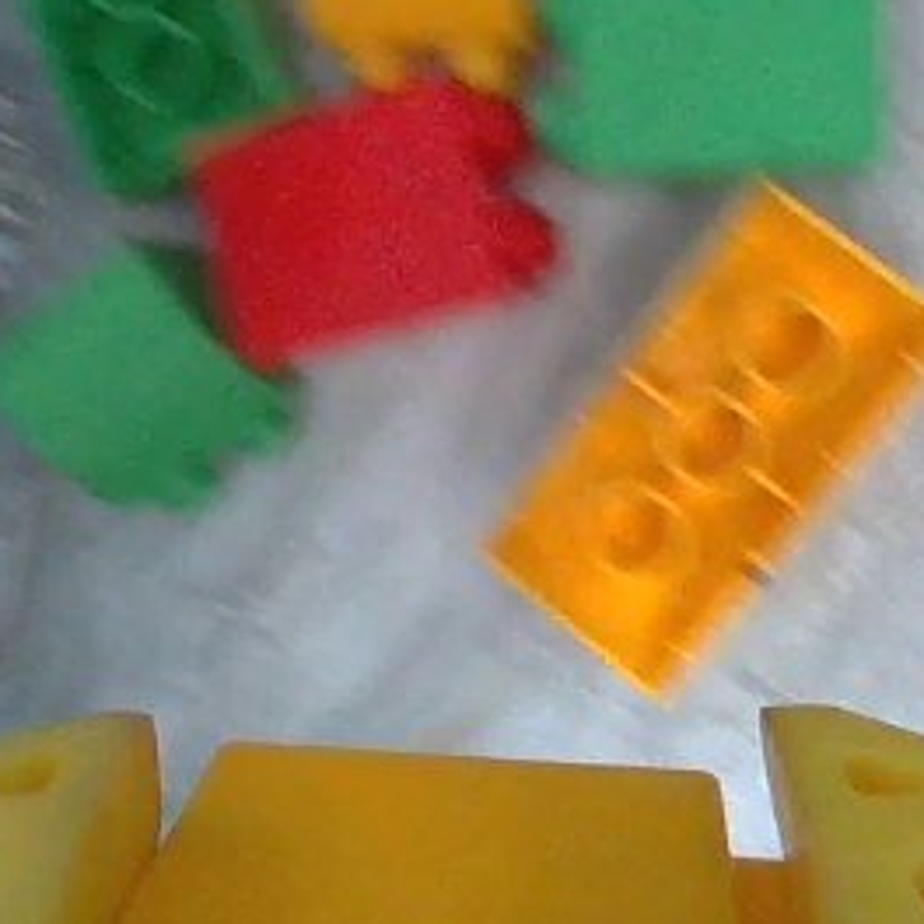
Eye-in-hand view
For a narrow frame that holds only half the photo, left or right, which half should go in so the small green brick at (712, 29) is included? Right.
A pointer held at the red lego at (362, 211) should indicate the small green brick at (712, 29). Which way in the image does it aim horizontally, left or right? Right.
